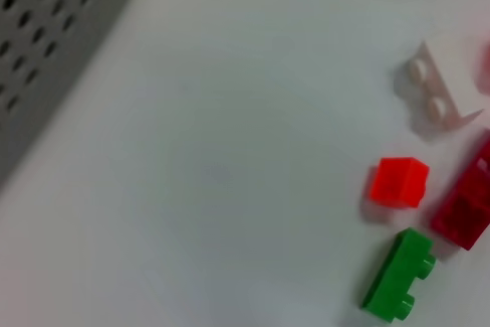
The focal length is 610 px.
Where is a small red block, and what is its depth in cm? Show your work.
Location: (400, 179)
Endpoints: (391, 206), (409, 158)
Span in pixels = sqrt((409 - 391)^2 + (206 - 158)^2) = 51 px
Actual span ≈ 1.8 cm
Distance = focal length * actual span / span in pixels = 610 * 1.8 / 51 = 21.5 cm
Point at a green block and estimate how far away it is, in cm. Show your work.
Location: (409, 262)
Endpoints: (380, 318), (423, 236)
Span in pixels = sqrt((423 - 380)^2 + (318 - 236)^2) = 93 px
Actual span ≈ 3.1 cm
Distance = focal length * actual span / span in pixels = 610 * 3.1 / 93 = 20.3 cm
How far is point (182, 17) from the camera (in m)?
0.236
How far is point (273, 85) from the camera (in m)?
0.231
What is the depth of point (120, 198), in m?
0.224
